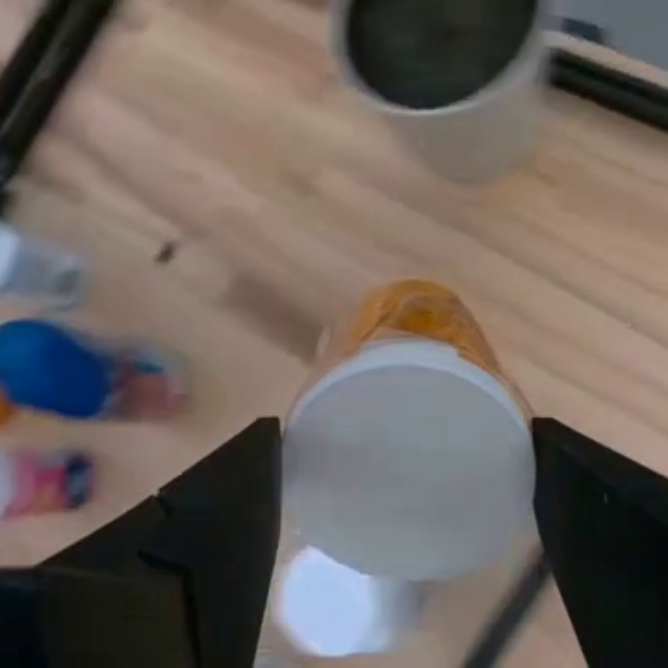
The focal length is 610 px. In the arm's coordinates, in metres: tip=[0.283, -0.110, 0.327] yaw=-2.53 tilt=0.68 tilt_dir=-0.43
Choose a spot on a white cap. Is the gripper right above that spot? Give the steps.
White cap: at (405, 462)
Spot straight below the gripper: (411, 440)
Offset right in the image ~ -0.001 m
Offset up in the image ~ -0.003 m
Image right, in the arm's axes = (cos(yaw), sin(yaw)) = (cos(-2.53), sin(-2.53)) = (-0.819, -0.574)
Image up, in the arm's axes = (-sin(yaw), cos(yaw)) = (0.574, -0.819)
Move = offset right * image right + offset up * image up = -0.001 * (-0.819, -0.574) + (-0.003) * (0.574, -0.819) = (-0.001, 0.003) m
Target = tip + move = (0.283, -0.110) + (-0.001, 0.003) = (0.282, -0.107) m
Length of the move = sqrt((-0.001)**2 + 0.003**2) = 0.003 m
Lined up (within 0.02 m)? 0.003 < 0.02, so yes
